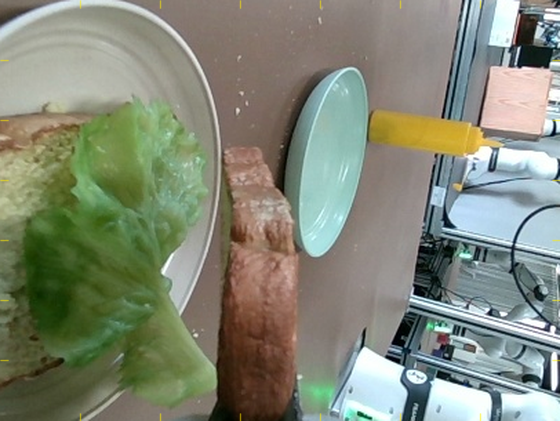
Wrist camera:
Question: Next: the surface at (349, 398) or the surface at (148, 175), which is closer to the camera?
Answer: the surface at (148, 175)

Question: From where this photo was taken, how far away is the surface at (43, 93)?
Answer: around 0.221 m

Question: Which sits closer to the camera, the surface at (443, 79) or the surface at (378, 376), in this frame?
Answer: the surface at (378, 376)

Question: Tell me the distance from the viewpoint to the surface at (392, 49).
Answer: around 0.770 m

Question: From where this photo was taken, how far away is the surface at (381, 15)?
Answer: around 0.679 m

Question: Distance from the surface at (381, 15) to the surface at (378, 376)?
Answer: around 0.623 m

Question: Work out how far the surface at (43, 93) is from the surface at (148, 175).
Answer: around 0.056 m

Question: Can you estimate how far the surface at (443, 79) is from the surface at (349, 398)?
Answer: around 0.824 m

